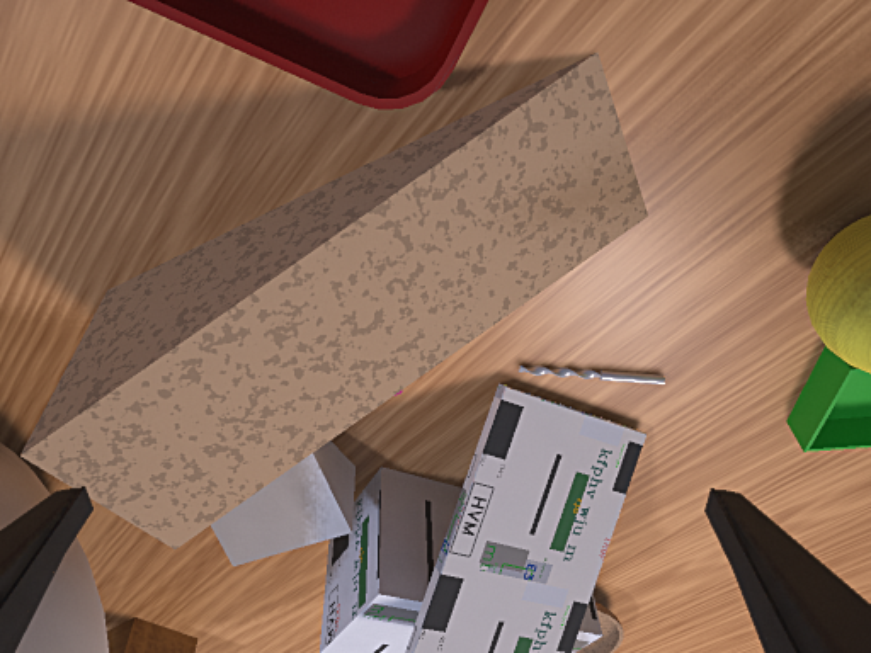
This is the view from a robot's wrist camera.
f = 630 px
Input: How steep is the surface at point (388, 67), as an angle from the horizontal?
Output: 0 degrees.
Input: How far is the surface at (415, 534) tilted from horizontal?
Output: 90 degrees.
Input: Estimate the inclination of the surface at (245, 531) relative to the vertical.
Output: 61 degrees.
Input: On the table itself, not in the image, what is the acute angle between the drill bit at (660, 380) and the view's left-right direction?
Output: 9 degrees.
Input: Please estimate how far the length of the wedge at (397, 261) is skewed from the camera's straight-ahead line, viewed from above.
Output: 66 degrees.
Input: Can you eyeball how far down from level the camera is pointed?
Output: 47 degrees.
